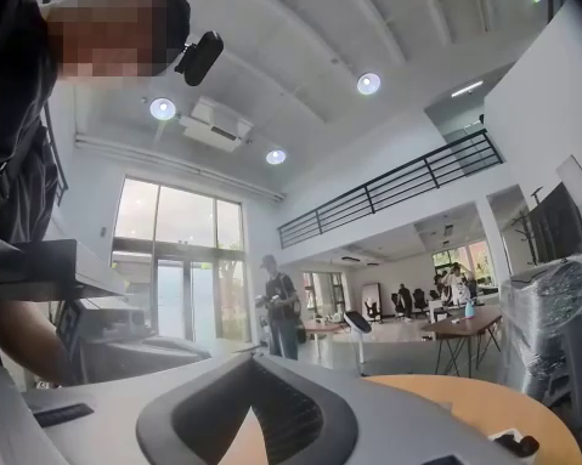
Judging by eye, the spot at pixel (176, 264) is 4.3 m from the camera.
From the viewpoint of this photo, the spot at pixel (343, 105) is 5.2 m away.
The Euclidean distance from the spot at pixel (343, 105) to the spot at pixel (157, 283) measures 7.3 m.
Comparing how far the spot at pixel (413, 357) and the spot at pixel (334, 260) are from the camera, the farther is the spot at pixel (334, 260).
